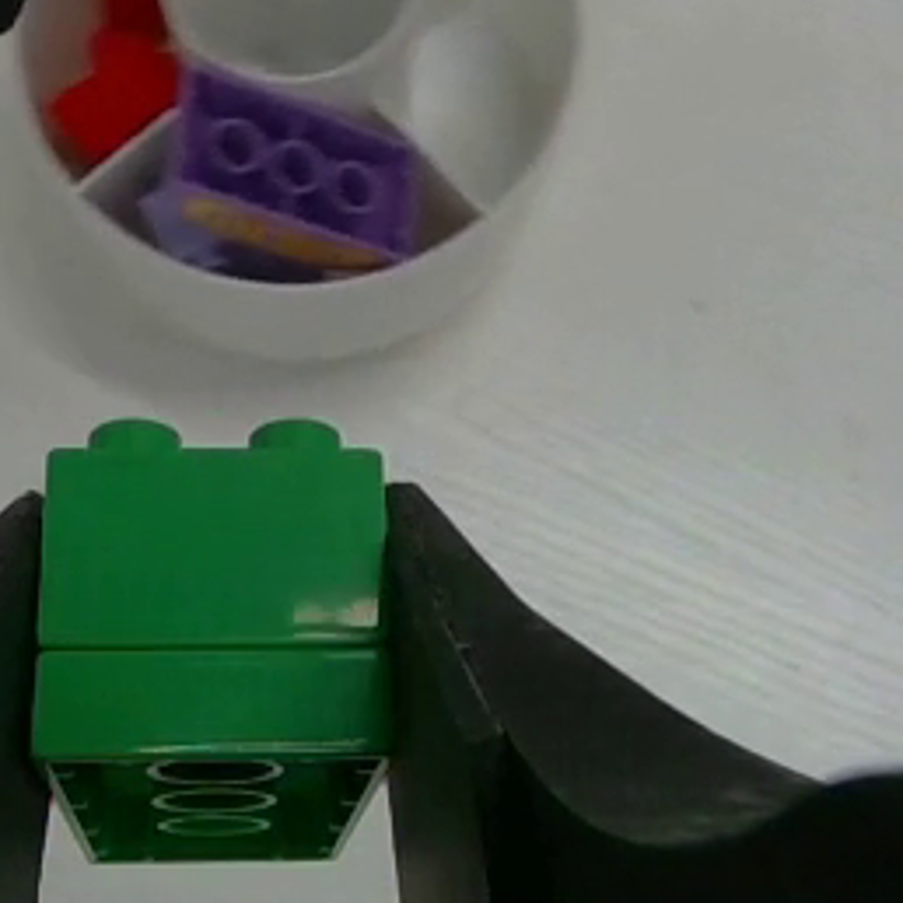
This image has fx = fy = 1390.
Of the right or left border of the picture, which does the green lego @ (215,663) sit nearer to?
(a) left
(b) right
a
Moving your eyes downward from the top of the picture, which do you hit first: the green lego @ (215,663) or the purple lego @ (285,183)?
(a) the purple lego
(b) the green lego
a
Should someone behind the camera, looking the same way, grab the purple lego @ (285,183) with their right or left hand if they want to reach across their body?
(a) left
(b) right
b
